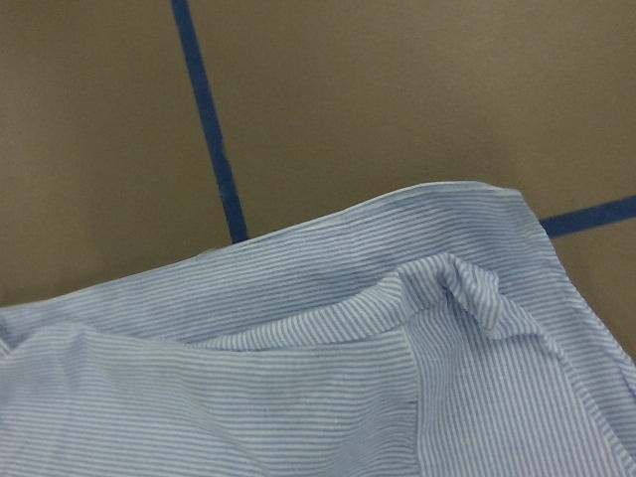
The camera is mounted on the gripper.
Input: does the spot at pixel (608, 276) exceed 49 centimeters in distance from the camera
(a) Yes (b) No
Output: b
Input: how far between the spot at pixel (345, 115) and the spot at pixel (608, 276)
(a) 14.6 centimeters (b) 6.7 centimeters
Output: a
Input: How far are the spot at pixel (190, 45) and the spot at pixel (238, 31) from each other?
(a) 2.9 centimeters (b) 1.7 centimeters
Output: a
Input: The spot at pixel (548, 56) is how far from the camera?
(a) 22.1 centimeters (b) 46.2 centimeters (c) 10.5 centimeters (d) 5.0 centimeters
Output: a
